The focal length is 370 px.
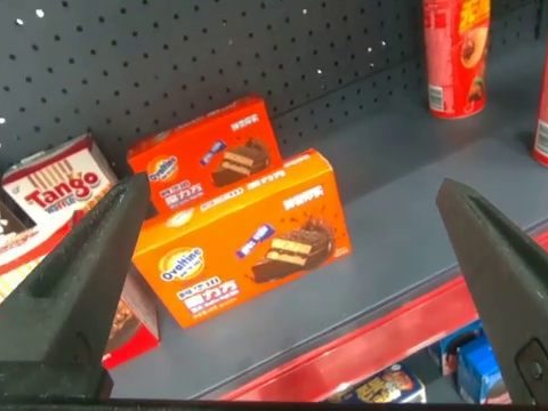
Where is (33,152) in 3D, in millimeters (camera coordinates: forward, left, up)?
(430, 283, 63)

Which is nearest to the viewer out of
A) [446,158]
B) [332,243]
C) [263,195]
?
[263,195]

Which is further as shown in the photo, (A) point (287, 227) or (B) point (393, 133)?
(B) point (393, 133)

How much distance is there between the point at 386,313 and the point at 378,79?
0.357 m

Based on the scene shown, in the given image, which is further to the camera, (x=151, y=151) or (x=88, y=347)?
(x=151, y=151)

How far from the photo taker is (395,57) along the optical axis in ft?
1.729

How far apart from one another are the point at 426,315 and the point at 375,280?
49 mm

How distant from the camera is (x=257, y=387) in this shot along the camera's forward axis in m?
0.288

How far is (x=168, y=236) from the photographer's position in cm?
28.8

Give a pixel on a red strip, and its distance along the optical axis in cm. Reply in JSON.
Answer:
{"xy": [378, 341], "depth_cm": 30.1}

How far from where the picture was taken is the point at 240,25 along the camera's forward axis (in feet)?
1.446

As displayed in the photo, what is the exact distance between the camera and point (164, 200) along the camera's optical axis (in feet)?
1.549

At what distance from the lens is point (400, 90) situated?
55.6 cm

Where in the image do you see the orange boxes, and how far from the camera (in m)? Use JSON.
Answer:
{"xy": [254, 233], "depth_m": 0.309}

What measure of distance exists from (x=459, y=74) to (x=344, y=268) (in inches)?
11.04

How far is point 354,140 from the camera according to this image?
1.690 feet

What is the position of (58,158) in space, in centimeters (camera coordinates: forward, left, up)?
(39.6, 23.2, 5.1)

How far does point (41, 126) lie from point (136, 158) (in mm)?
112

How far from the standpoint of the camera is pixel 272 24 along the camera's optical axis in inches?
17.83
